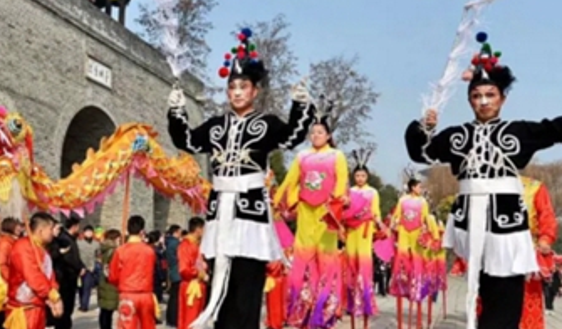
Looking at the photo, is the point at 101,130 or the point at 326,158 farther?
the point at 101,130

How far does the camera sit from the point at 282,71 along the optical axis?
29.5 metres

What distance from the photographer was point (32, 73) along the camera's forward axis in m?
16.7

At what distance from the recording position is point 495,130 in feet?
12.0

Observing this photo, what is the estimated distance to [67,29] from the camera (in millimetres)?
18574

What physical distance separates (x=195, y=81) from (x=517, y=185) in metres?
24.9

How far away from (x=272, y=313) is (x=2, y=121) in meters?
5.79

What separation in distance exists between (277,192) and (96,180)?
199cm

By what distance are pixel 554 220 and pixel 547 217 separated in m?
0.22

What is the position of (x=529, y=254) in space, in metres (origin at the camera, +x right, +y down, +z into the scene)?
(1.31, 0.47, 3.45)

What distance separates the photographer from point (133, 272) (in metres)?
6.60

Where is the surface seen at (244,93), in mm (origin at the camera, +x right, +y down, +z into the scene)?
(-237, -454, 4171)

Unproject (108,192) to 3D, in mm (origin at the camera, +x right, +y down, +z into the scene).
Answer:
(-1814, 292, 6801)

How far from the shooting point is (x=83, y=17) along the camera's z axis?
63.1 feet

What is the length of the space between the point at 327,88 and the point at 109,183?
25045mm

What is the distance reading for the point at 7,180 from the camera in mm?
5192

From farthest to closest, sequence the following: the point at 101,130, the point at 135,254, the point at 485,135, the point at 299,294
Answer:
the point at 101,130 → the point at 135,254 → the point at 299,294 → the point at 485,135

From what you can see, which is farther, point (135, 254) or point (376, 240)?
point (376, 240)

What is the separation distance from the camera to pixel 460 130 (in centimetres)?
385

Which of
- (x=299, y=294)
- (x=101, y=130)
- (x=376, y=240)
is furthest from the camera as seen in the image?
(x=101, y=130)

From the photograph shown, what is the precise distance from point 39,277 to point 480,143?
321cm

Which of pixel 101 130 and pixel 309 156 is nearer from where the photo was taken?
pixel 309 156

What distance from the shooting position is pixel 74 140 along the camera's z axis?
21.5 meters
